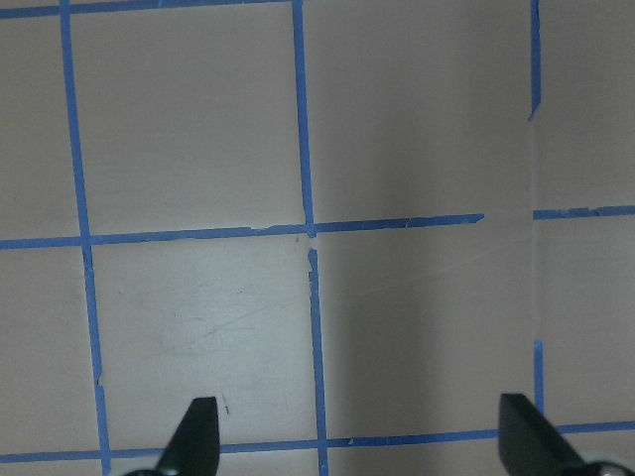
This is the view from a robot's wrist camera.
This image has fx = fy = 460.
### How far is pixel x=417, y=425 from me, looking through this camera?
50.7 cm

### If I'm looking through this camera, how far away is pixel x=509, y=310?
49.6 cm

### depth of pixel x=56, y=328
49.7 cm

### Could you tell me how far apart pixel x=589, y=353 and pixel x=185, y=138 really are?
49.4 cm

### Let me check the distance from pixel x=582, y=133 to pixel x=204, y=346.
46.2 cm

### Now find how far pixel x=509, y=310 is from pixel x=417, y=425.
16.2 cm

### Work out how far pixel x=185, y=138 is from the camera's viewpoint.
48.1 cm

